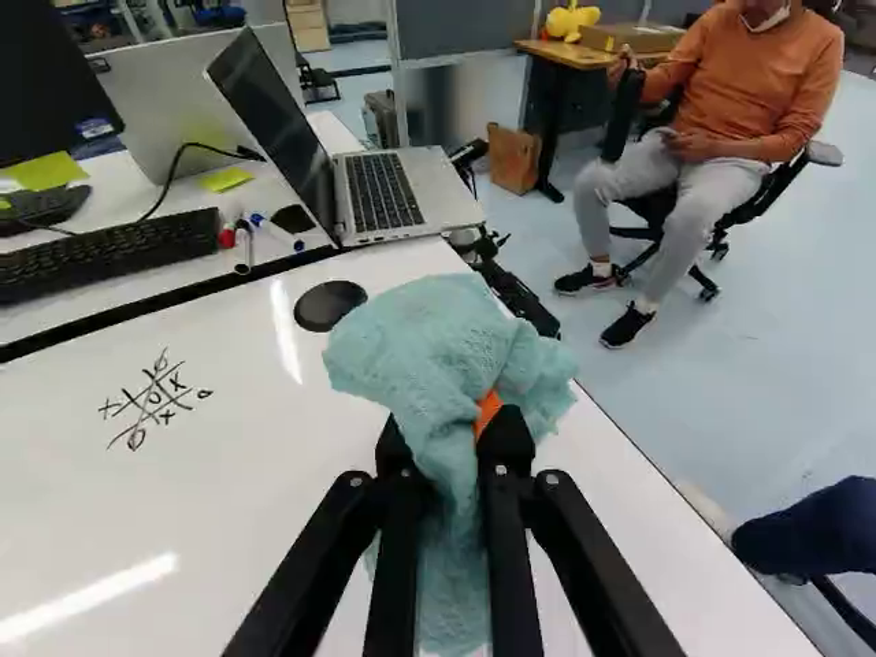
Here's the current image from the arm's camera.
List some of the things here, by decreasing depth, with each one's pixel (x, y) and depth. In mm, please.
- brown paper bag: [513, 155]; 2020 mm
- yellow plush toy: [564, 23]; 1796 mm
- cardboard box: [641, 37]; 1673 mm
- wooden desk: [565, 59]; 1623 mm
- yellow sticky note: [221, 181]; 600 mm
- black keyboard: [382, 196]; 541 mm
- silver laptop: [359, 199]; 534 mm
- silver laptop: [162, 95]; 503 mm
- whiteboard marker: [242, 232]; 473 mm

